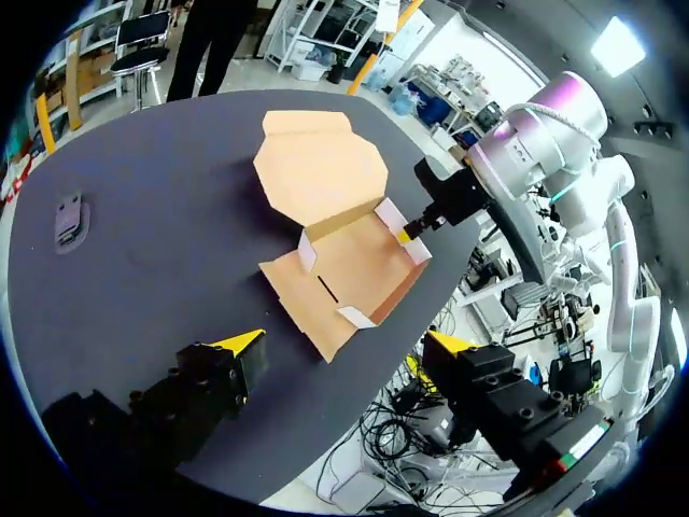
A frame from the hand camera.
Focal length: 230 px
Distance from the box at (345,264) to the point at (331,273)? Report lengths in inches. 1.1 inches
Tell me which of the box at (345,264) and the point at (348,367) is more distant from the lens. the box at (345,264)
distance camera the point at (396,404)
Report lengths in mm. 921 millimetres
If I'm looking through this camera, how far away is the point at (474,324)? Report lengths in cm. 169.0 centimetres
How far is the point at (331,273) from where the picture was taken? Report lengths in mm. 318 millimetres
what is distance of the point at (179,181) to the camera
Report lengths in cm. 25.9 centimetres
